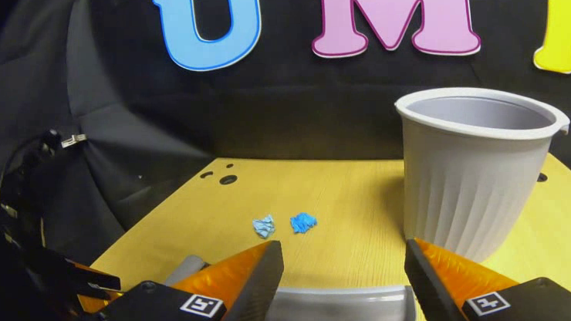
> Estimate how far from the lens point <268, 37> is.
48.5 cm
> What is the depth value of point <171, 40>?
54.3 cm
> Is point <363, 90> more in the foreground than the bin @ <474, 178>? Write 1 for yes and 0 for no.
0
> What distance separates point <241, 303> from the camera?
8.6 cm
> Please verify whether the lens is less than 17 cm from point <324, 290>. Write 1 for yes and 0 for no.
0
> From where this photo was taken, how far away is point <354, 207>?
46.1 cm
